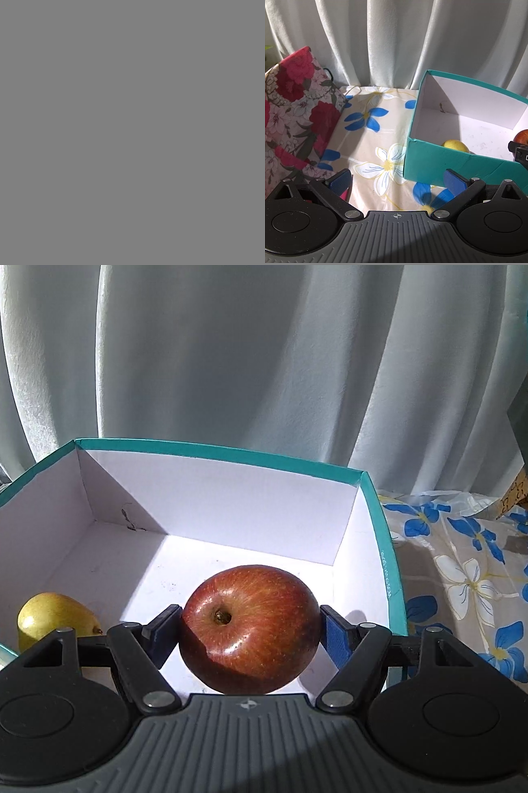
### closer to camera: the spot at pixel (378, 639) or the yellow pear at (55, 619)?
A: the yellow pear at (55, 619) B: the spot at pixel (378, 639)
B

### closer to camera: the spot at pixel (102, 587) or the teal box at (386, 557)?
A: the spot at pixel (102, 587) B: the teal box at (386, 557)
B

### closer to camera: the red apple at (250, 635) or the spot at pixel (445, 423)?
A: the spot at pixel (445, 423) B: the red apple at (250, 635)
B

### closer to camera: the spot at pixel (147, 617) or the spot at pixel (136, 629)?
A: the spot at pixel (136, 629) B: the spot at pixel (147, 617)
A

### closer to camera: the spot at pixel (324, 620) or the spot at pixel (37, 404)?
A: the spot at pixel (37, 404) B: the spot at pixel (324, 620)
B

